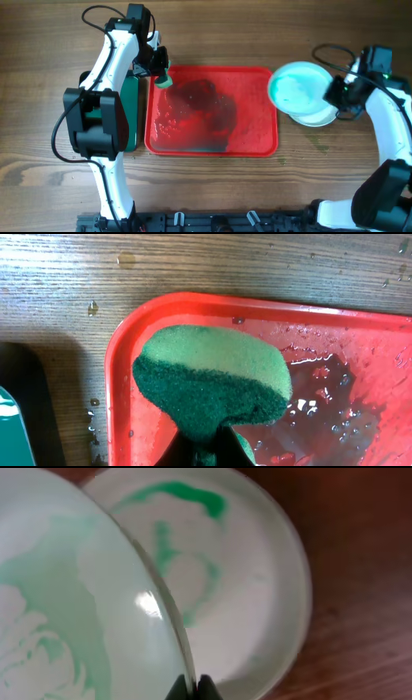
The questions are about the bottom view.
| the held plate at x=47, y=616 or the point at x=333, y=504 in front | held plate at x=47, y=616 |
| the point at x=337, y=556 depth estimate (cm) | 18.1 |
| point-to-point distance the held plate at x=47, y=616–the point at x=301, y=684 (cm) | 18.2 |
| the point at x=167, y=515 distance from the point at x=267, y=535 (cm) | 7.5 |
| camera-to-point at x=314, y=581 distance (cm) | 18.5 |
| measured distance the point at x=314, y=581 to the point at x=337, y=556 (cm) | 2.3 |
